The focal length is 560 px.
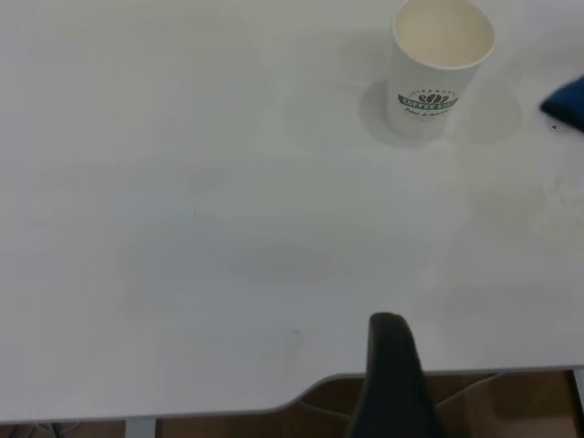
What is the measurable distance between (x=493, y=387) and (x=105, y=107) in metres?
1.017

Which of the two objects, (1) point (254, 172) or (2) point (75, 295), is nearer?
(2) point (75, 295)

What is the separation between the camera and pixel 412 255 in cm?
49.8

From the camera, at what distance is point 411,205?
521mm

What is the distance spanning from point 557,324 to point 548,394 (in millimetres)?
857

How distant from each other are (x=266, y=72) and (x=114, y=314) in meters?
0.289

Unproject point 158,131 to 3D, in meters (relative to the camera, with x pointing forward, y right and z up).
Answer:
(0.547, -0.136, 0.092)

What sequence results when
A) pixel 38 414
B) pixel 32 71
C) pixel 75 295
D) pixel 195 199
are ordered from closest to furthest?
pixel 38 414, pixel 75 295, pixel 195 199, pixel 32 71

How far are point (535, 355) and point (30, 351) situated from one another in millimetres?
406

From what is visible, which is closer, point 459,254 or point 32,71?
point 459,254

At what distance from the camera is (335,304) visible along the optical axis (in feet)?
1.557

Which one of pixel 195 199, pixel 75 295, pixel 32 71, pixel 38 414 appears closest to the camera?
pixel 38 414

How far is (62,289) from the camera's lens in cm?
47.2

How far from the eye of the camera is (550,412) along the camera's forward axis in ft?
3.936

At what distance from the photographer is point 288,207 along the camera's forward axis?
1.691 feet

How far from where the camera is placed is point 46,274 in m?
0.478

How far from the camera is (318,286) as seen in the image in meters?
0.482

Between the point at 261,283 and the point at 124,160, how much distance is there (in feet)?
0.593

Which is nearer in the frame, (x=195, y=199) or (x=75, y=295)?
(x=75, y=295)

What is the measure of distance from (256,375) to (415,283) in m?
0.157

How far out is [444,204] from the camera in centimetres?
52.3

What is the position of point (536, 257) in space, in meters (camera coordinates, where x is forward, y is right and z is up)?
(0.502, 0.212, -0.029)

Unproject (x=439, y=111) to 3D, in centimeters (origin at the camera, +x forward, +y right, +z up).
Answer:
(51.8, 13.0, 10.5)
